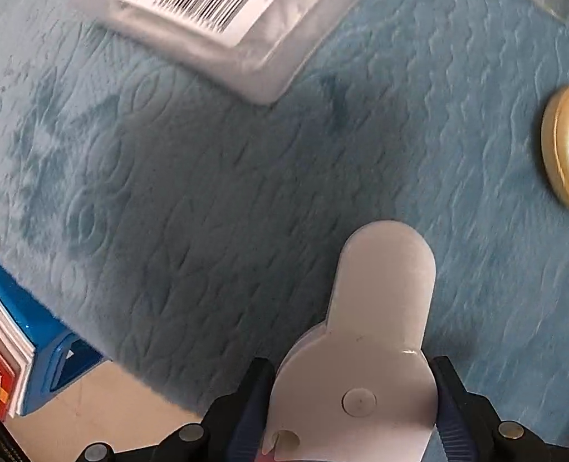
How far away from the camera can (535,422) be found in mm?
126

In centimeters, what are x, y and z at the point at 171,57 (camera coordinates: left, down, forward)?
(4.8, -7.1, 12.2)

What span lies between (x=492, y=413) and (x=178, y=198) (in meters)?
0.128

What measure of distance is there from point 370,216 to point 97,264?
0.119m

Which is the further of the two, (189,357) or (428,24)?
(189,357)

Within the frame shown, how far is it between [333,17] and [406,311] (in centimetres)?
11.0

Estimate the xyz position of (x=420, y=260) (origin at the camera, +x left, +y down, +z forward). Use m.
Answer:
(-0.039, 0.008, 0.092)

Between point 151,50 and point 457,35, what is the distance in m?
0.123

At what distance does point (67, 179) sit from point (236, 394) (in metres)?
0.122

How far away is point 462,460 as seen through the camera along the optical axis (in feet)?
0.200

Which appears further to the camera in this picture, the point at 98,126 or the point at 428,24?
the point at 98,126

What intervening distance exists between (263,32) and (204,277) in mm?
98

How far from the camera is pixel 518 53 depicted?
0.104 metres

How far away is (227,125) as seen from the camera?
12.4 centimetres

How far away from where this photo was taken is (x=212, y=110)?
12.4cm

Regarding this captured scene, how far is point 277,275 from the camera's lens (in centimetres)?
13.0

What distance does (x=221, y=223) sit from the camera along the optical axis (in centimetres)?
12.9

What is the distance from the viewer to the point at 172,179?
0.423ft

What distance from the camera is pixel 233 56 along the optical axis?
12.0 cm

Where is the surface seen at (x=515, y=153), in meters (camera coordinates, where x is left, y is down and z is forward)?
(-0.089, -0.034, 0.111)
